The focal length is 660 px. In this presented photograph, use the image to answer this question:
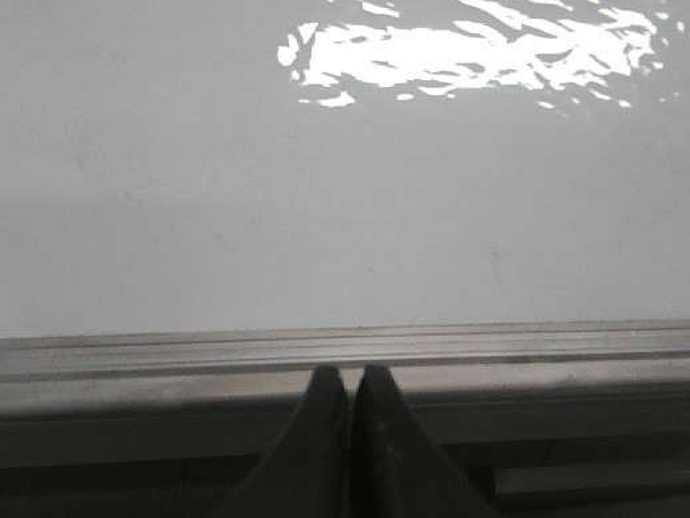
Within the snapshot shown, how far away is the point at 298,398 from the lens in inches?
6.65

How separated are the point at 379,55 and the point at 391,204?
45 mm

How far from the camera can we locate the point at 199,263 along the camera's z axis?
0.178 metres

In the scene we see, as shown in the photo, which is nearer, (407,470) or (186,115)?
(407,470)

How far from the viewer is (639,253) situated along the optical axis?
0.191 m

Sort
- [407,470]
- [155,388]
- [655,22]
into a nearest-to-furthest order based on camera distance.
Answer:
[407,470] < [155,388] < [655,22]

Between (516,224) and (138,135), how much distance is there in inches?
4.28

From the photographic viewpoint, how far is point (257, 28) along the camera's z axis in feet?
0.615

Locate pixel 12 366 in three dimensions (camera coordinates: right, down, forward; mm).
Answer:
(-82, 26, 168)

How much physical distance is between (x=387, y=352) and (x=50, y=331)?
86mm

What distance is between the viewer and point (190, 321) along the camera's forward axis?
0.175m

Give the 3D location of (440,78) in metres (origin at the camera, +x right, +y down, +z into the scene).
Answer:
(0.028, -0.053, 0.192)

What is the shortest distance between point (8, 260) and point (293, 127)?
82mm

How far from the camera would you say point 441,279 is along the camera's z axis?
0.184 meters

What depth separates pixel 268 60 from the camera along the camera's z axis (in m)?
0.187

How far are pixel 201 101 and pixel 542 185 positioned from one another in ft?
0.330

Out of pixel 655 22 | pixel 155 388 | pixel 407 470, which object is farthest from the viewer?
pixel 655 22

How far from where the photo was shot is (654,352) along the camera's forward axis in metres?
0.184

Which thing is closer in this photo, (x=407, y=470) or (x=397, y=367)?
(x=407, y=470)

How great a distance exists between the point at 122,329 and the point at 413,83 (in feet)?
0.347

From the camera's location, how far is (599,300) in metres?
0.188

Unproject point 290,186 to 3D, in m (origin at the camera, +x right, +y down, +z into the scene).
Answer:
(-0.015, -0.020, 0.183)
